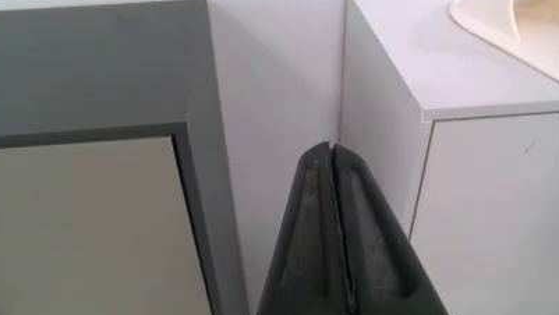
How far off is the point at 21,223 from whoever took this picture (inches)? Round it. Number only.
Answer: 15
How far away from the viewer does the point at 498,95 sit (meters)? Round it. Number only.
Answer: 0.39
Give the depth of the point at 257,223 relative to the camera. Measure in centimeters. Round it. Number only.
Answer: 79
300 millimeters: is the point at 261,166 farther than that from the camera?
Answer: yes
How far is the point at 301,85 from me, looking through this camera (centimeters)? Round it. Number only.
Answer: 65
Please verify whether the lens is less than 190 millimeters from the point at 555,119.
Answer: no
